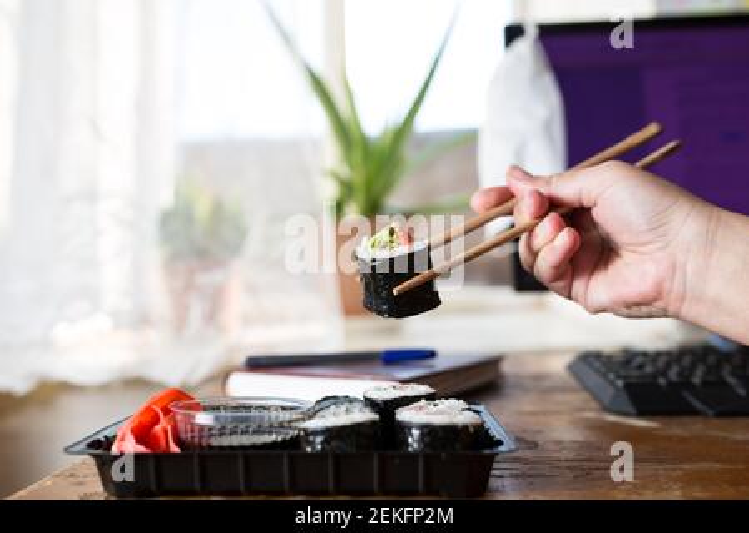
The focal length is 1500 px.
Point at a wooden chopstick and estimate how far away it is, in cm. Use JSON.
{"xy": [513, 230], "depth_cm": 85.6}
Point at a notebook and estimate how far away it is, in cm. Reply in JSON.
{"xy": [363, 377], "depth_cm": 87.2}
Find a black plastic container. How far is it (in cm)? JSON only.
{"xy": [295, 468], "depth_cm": 70.0}
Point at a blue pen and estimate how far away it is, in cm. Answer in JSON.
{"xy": [340, 357], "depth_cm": 96.1}
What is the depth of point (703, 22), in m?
1.15
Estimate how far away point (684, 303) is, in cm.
90.5
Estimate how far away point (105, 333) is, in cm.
125.9
